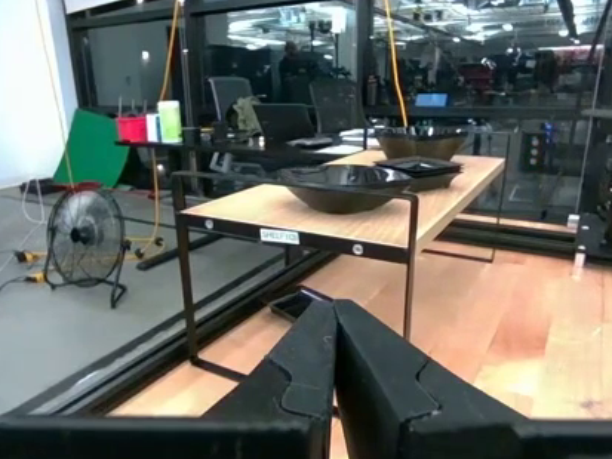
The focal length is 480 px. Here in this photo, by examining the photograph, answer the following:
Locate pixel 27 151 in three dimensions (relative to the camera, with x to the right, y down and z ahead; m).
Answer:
(-2.805, -0.783, 4.708)

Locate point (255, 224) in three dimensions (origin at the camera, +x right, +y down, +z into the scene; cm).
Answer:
(-3.9, -0.4, 36.3)

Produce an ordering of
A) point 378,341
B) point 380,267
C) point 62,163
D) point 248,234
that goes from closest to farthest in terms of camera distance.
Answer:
1. point 378,341
2. point 248,234
3. point 380,267
4. point 62,163

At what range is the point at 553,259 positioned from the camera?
688 millimetres

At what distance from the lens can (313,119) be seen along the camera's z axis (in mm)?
3163

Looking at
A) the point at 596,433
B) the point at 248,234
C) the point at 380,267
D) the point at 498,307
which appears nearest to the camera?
the point at 596,433

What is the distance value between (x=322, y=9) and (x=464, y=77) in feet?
4.002

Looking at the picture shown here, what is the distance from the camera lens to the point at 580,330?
49.6 centimetres

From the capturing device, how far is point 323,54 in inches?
152.49

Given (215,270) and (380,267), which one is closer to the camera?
(380,267)

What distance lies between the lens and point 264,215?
1.268 ft

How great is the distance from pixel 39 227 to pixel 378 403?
14.691 feet

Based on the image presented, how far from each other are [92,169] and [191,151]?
258.9cm

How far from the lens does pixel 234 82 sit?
370.6 centimetres

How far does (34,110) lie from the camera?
4679mm

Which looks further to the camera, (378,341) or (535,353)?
(535,353)

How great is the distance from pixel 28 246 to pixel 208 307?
140.26 inches

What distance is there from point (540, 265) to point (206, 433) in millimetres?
717

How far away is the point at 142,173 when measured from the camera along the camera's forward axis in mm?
4938

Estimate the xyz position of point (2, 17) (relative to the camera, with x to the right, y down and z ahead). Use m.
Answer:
(-2.773, -1.940, 4.267)

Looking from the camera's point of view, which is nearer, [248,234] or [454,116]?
[248,234]

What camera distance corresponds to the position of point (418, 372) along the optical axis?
6.9 centimetres

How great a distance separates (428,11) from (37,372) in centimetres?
341.4
